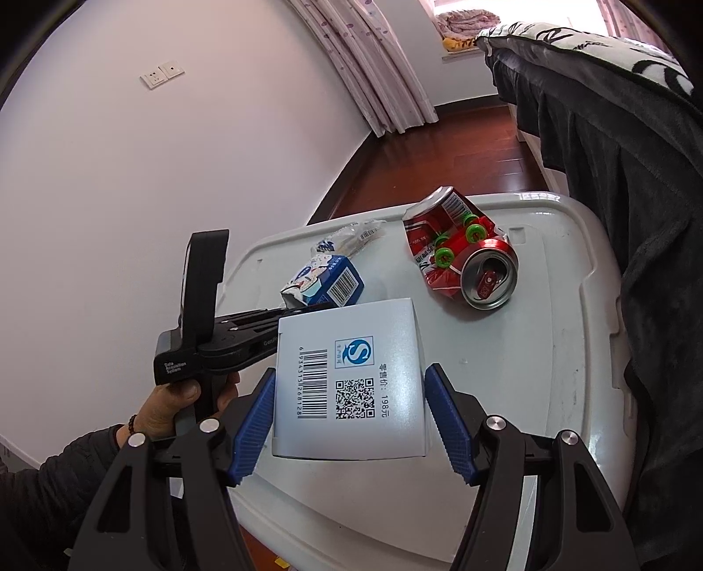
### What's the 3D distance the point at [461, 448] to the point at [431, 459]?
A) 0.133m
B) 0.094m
A

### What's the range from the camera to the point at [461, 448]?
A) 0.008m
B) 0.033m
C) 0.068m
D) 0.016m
C

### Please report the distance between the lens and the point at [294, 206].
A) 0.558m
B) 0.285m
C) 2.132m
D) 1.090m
D

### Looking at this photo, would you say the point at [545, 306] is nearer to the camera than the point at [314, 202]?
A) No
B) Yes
B

